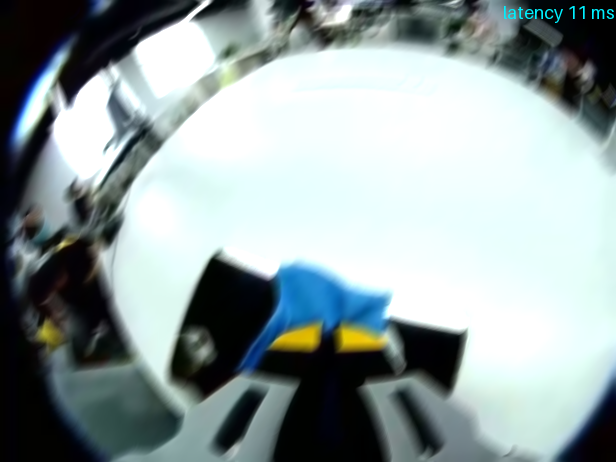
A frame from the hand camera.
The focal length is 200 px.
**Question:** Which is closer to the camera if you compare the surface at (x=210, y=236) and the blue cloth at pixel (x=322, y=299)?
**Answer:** blue cloth at pixel (x=322, y=299)

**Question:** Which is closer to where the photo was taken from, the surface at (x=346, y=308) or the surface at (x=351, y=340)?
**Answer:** surface at (x=351, y=340)

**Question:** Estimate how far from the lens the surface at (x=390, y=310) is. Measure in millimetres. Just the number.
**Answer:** 125

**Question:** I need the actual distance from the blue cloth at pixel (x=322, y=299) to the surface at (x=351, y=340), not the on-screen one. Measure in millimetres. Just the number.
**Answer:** 34

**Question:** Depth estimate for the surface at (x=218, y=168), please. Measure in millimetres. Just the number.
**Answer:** 269

